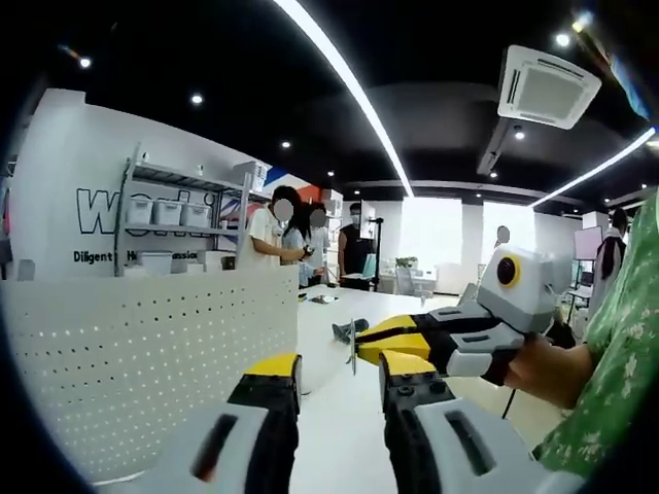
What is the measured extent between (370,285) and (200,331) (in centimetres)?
213.2

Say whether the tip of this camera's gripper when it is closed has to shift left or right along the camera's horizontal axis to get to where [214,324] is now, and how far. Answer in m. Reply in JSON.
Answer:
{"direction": "left", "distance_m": 0.210}

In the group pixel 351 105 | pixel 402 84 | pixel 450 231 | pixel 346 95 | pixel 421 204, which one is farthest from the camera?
pixel 421 204

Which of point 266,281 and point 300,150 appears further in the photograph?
point 300,150

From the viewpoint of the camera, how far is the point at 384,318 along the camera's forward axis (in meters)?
1.272

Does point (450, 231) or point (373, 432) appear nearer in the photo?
point (373, 432)

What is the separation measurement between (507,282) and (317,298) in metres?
1.542

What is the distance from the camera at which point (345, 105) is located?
2308mm

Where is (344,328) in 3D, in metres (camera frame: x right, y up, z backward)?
(0.035, -0.352, -0.966)

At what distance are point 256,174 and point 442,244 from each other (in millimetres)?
4814

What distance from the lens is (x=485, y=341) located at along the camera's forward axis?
4.72 inches

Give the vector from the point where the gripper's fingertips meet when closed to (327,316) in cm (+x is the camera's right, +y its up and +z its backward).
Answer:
(-5.0, -33.1, -114.3)

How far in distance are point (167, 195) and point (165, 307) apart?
104.24 inches

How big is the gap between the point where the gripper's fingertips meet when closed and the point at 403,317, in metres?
0.069

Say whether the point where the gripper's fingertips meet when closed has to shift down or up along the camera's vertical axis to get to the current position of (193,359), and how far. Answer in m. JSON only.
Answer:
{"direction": "down", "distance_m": 0.129}

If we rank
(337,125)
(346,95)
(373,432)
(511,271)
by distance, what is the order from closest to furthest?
(511,271)
(373,432)
(346,95)
(337,125)

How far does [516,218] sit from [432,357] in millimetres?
6591

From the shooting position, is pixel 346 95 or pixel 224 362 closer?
pixel 224 362

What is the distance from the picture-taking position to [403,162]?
4086mm

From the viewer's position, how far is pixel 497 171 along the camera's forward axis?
3475 millimetres

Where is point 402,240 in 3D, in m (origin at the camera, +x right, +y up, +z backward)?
(1.805, 0.344, -5.839)

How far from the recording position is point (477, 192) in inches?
188.63

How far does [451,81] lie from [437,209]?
4.348m

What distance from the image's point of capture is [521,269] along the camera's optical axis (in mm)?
122

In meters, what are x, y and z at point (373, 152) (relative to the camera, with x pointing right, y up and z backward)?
(0.681, 1.868, -3.734)

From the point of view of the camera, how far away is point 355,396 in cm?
52.9

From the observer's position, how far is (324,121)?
274.9 centimetres
